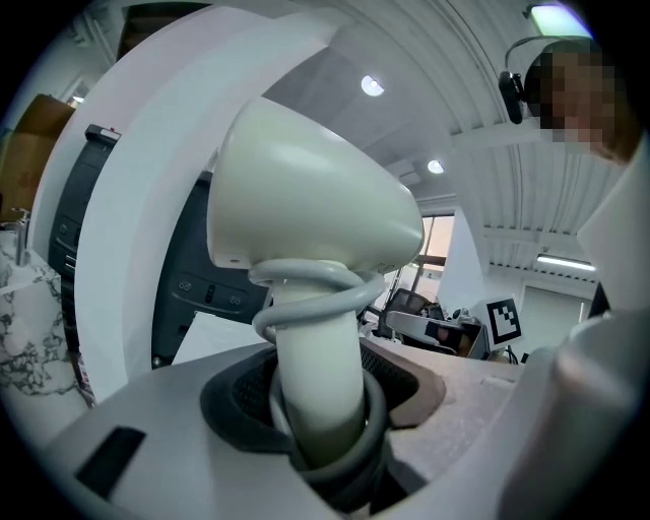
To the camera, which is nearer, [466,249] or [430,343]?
[430,343]

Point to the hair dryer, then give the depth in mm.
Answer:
(310,218), 65 mm

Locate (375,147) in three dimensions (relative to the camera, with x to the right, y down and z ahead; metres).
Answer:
(1.706, -3.811, 4.323)

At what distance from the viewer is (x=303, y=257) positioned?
75 mm

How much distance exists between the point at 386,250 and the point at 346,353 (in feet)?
0.206

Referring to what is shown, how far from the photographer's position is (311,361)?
0.065m

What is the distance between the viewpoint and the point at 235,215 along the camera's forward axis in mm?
57

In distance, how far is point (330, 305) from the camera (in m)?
0.067

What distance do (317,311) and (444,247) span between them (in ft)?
20.733

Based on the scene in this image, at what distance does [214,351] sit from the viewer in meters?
0.358

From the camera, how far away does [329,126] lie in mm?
4041

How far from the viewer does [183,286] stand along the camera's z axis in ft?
1.670

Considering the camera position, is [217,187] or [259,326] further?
[259,326]

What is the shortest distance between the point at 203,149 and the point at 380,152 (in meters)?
5.719

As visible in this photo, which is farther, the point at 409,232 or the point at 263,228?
the point at 409,232

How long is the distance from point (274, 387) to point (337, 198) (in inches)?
4.10

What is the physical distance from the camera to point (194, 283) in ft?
1.759

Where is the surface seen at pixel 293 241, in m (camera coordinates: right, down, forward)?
(-0.014, -0.009, 0.069)
